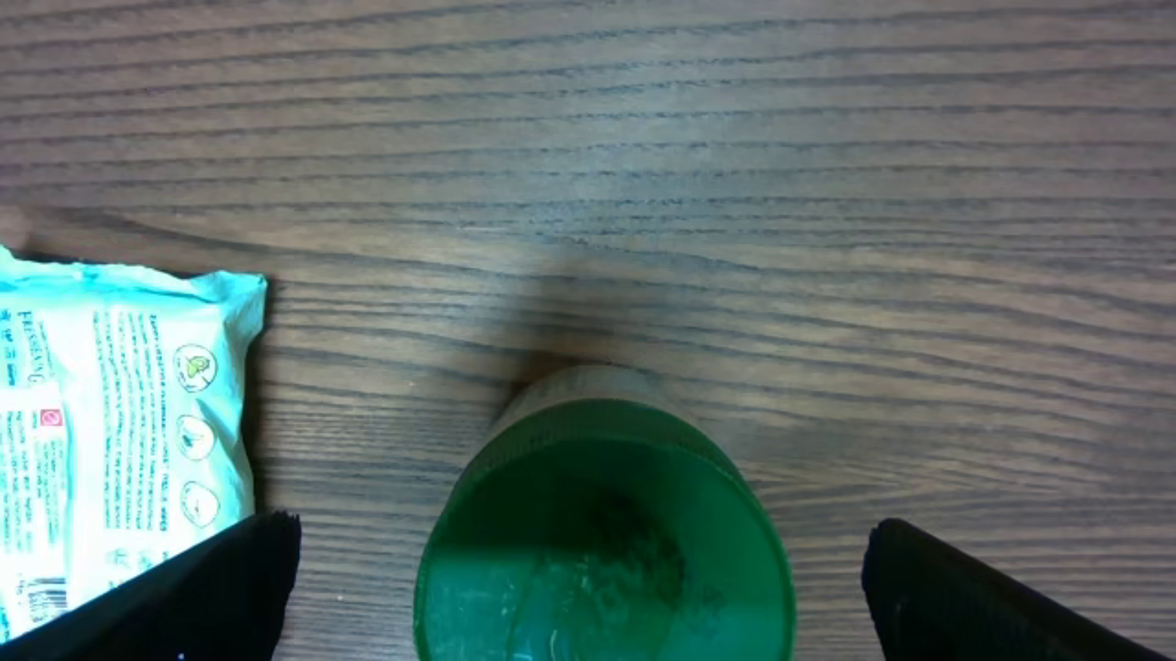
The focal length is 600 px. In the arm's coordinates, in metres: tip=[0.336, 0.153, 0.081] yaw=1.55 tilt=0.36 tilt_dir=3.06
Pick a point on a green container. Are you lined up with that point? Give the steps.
Green container: pixel (607, 551)
Spot straight below the gripper: (581, 546)
Gap right in the image ~ 0.003 m
Gap up in the image ~ 0.002 m
Image right, in the arm's axes = (cos(yaw), sin(yaw)) = (cos(1.55), sin(1.55)) = (0.021, 1.000)
Image up, in the arm's axes = (-sin(yaw), cos(yaw)) = (-1.000, 0.021)
Move = gap right * image right + gap up * image up = 0.003 * (0.021, 1.000) + 0.002 * (-1.000, 0.021) = (-0.002, 0.003) m
New position = tip + move = (0.336, 0.153) + (-0.002, 0.003) = (0.334, 0.156) m
Distance to move = sqrt((-0.002)**2 + 0.003**2) = 0.004 m
Lined up (within 0.02 m)? 0.004 < 0.02, so yes
